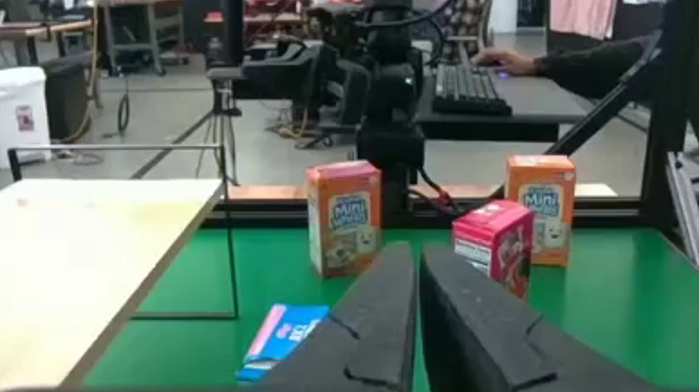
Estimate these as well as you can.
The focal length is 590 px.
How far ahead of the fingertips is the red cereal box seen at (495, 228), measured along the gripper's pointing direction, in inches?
It's 13.7 in.

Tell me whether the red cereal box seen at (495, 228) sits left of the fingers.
No

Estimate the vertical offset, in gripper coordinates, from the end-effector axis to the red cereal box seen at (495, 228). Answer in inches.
It's 6.4 in down.

